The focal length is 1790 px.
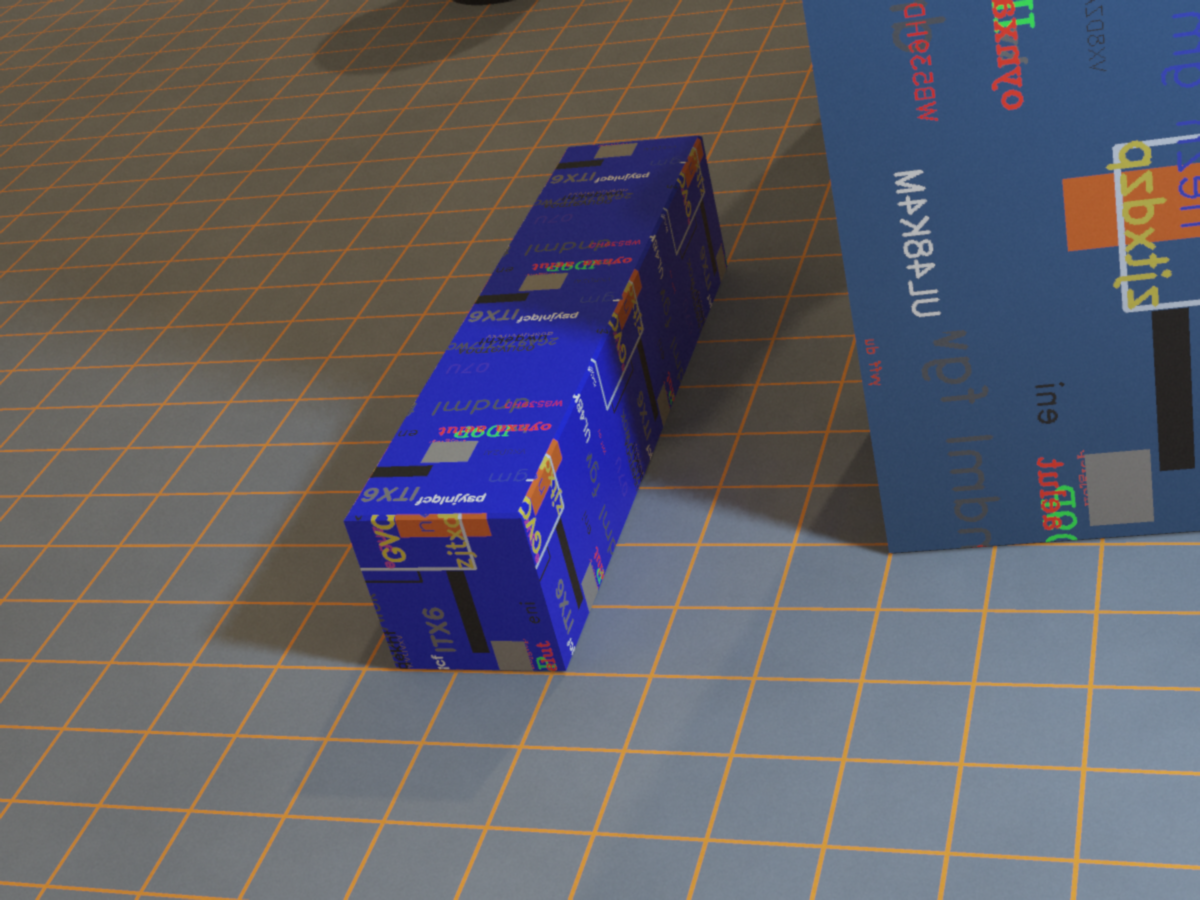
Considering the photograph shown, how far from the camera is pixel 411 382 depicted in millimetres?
495

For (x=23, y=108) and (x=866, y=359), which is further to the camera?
(x=23, y=108)

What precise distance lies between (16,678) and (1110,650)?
0.25 meters

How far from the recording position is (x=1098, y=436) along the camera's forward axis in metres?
0.36

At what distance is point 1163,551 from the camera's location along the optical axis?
0.37 meters

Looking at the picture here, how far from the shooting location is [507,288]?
437 mm

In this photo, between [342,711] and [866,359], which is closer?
[866,359]

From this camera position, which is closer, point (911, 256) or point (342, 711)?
point (911, 256)

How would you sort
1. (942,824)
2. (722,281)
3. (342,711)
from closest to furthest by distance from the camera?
(942,824) < (342,711) < (722,281)

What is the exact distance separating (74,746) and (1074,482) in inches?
8.73

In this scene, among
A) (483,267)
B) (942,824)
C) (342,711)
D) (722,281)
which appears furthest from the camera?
(483,267)

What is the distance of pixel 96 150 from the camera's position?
27.63 inches

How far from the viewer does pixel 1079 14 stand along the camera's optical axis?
0.31 m

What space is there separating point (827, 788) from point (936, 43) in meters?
0.14

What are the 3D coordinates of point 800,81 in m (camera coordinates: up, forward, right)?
(0.125, 0.610, 0.068)

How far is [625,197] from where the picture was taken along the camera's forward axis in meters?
0.47

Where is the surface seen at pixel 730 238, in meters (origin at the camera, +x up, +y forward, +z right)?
(0.062, 0.525, 0.038)

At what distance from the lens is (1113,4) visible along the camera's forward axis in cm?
31.1

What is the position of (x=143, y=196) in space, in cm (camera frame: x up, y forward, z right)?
(9.2, 65.1, -16.6)

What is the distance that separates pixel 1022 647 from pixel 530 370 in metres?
0.12

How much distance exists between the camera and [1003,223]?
338 millimetres

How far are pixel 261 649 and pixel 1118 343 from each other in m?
0.20

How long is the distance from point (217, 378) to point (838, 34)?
258 mm
